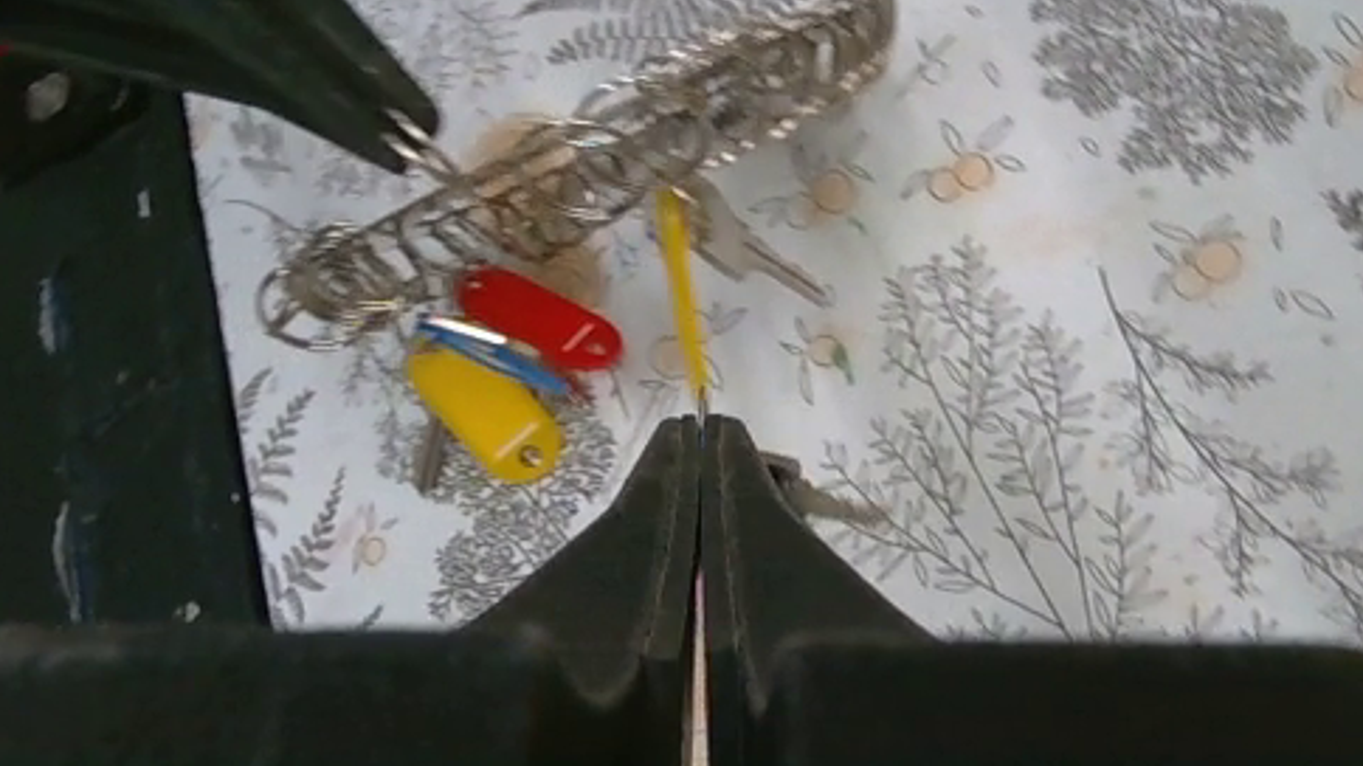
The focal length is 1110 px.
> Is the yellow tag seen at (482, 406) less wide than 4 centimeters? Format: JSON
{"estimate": true}
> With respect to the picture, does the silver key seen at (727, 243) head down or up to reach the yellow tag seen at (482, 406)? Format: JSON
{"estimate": "down"}
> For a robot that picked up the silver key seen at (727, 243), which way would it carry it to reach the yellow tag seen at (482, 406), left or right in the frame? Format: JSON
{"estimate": "left"}
